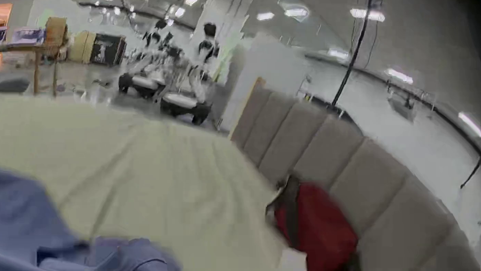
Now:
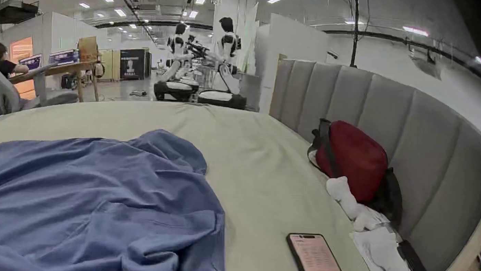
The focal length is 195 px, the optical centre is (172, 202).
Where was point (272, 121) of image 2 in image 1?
[233, 153]
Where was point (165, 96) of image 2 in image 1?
[129, 89]
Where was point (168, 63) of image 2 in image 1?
[140, 56]
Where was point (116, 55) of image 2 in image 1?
[91, 38]
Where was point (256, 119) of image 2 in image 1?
[214, 149]
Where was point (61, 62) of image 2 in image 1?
[25, 39]
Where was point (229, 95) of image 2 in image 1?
[194, 102]
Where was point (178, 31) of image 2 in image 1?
[158, 26]
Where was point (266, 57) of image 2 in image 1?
[241, 71]
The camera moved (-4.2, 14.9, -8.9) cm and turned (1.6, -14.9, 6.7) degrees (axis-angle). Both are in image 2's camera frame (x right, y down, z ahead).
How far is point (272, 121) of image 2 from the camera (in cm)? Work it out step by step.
Same point in image 1: (233, 153)
Lens distortion: too large to triangulate
Depth by eye ≈ 84.0 cm
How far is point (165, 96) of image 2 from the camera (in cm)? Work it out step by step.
Same point in image 1: (129, 89)
Lens distortion: too large to triangulate
Depth by eye ≈ 328.8 cm
